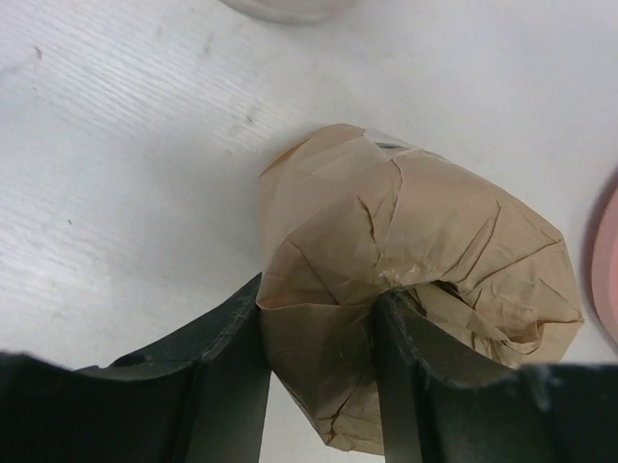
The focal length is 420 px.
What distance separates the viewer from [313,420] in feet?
0.410

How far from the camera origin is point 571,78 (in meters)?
0.271

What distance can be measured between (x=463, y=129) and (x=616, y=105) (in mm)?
131

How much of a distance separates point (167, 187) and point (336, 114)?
0.099 m

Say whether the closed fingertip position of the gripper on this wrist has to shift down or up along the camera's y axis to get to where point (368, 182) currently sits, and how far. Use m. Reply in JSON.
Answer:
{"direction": "up", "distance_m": 0.033}

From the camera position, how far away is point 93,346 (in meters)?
0.226

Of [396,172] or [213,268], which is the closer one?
[396,172]

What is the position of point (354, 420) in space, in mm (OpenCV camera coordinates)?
(14, 58, 128)

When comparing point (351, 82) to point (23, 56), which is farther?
point (351, 82)

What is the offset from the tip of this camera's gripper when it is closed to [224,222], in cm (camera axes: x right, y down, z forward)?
(-5.1, -2.4, 8.2)

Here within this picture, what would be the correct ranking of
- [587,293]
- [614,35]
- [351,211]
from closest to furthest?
[351,211] → [614,35] → [587,293]

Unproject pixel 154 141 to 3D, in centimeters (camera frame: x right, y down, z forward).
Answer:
(-7.6, -4.5, 21.4)

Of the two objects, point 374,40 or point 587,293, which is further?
point 587,293

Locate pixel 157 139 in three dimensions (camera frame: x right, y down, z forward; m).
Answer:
(-0.075, -0.046, 0.214)

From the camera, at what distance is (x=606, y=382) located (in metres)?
0.031

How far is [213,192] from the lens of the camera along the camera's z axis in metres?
0.226

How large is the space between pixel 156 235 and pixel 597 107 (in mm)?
304

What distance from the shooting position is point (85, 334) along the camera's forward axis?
0.224 meters

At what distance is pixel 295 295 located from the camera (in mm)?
120

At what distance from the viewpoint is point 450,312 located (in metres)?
0.127

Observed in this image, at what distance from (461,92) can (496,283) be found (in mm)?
169

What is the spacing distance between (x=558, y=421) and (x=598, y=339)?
0.384 metres

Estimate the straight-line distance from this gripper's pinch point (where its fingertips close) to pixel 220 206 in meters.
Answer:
0.101

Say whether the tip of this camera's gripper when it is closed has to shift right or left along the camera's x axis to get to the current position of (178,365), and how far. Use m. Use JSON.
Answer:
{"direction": "left", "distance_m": 0.028}

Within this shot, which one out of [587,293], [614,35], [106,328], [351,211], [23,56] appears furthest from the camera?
[587,293]

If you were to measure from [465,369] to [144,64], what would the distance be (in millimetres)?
201

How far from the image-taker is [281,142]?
0.230 m
